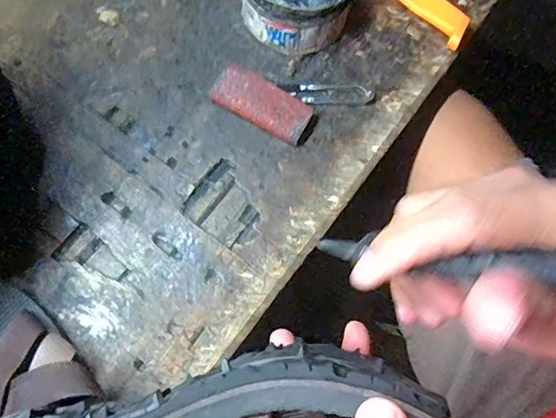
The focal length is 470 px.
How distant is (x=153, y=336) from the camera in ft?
1.200

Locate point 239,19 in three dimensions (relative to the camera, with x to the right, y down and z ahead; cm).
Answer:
(-3.8, -19.0, 46.8)

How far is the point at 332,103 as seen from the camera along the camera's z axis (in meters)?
0.447

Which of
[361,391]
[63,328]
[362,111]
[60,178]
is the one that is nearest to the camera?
[361,391]

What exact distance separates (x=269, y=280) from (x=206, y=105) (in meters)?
0.173

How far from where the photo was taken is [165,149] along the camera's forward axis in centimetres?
42.1

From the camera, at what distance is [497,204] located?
0.565ft

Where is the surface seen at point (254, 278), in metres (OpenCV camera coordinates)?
(-0.019, 0.056, 0.387)

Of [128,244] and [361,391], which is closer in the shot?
[361,391]

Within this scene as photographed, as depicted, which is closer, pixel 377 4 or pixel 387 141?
pixel 387 141

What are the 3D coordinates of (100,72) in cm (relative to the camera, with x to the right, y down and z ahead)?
(-17.0, -13.0, 44.2)

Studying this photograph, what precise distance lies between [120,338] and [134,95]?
21.9 cm

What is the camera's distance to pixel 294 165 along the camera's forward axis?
421 mm

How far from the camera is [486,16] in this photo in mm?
493

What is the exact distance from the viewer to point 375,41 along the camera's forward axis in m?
0.476

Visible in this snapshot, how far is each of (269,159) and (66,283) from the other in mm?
198

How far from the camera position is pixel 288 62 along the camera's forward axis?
46.2 cm

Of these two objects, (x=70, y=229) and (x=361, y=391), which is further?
(x=70, y=229)

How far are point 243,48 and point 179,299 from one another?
24.7 cm

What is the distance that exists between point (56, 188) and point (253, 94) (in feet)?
0.623

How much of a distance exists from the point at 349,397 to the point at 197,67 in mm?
354

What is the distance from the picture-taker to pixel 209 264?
0.388 metres

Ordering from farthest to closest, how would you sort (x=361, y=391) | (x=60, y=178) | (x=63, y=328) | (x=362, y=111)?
(x=362, y=111) → (x=60, y=178) → (x=63, y=328) → (x=361, y=391)
